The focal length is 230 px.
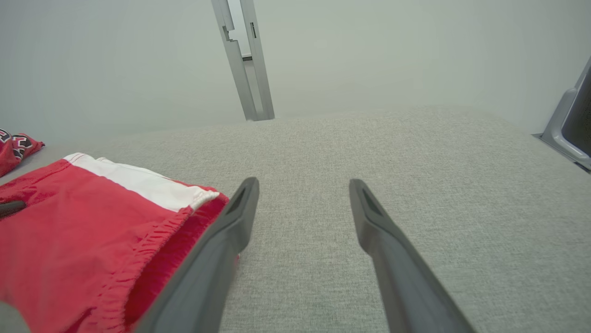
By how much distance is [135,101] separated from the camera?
696 millimetres

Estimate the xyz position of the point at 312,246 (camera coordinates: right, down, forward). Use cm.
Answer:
(1.5, 6.8, 18.9)

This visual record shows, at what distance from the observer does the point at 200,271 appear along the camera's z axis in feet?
0.205

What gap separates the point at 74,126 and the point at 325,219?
956 mm

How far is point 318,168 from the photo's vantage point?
268 mm

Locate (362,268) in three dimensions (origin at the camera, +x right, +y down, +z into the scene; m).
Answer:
(0.051, 0.078, 0.171)

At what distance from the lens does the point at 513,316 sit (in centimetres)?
13.7

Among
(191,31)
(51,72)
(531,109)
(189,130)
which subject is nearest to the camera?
(189,130)

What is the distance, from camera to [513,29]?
0.577 metres

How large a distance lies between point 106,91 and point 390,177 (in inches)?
33.03

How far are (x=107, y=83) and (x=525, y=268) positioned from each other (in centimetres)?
94.2

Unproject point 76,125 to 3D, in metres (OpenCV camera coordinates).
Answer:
(-0.735, -0.133, 0.742)

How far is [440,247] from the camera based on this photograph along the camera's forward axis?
177 mm

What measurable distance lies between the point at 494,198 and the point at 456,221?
54 mm

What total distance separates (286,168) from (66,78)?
2.683 feet

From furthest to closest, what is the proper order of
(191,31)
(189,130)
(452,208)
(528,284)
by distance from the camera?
(191,31) > (189,130) > (452,208) > (528,284)

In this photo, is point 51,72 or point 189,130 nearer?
point 189,130

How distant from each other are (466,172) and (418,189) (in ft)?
0.210

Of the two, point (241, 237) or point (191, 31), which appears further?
point (191, 31)

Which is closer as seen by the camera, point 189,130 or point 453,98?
point 189,130

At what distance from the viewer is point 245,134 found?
1.218 feet

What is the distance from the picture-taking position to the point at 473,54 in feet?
2.019

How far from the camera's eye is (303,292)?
0.535 ft
